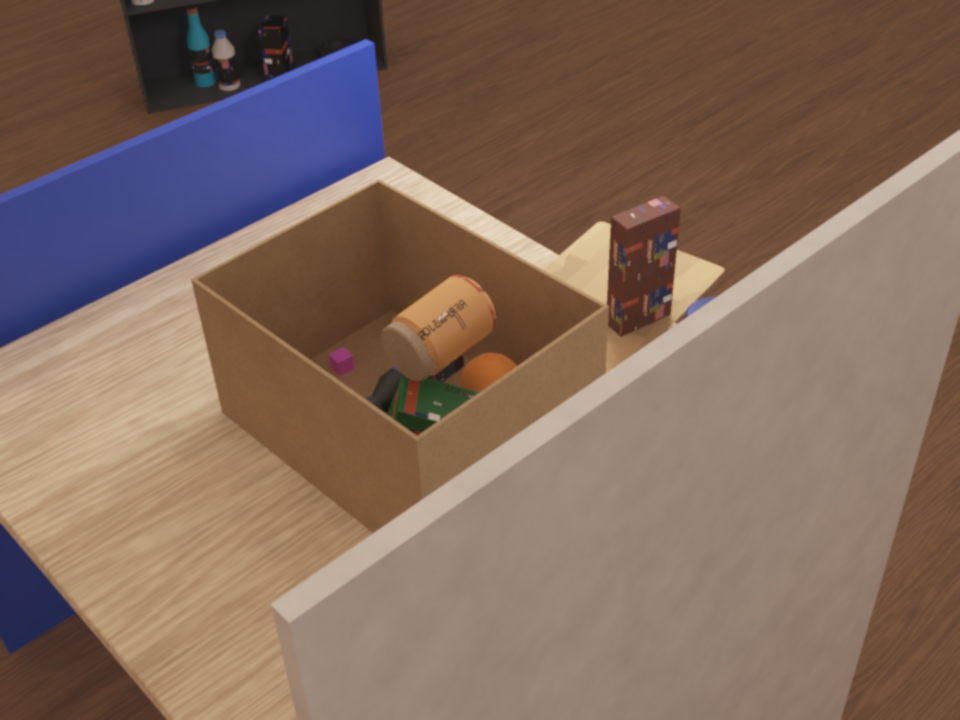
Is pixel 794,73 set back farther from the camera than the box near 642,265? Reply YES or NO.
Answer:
YES
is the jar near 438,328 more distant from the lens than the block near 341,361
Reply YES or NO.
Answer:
NO
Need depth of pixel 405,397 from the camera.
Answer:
Approximately 1.39 m.
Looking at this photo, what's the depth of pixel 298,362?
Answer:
Estimated at 1.35 m.
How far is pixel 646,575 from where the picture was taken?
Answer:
It's about 1.09 m away.
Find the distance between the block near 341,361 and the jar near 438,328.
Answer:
~0.30 m
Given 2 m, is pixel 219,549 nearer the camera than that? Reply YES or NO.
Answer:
YES
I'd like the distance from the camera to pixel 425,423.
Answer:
1.39 m, roughly.
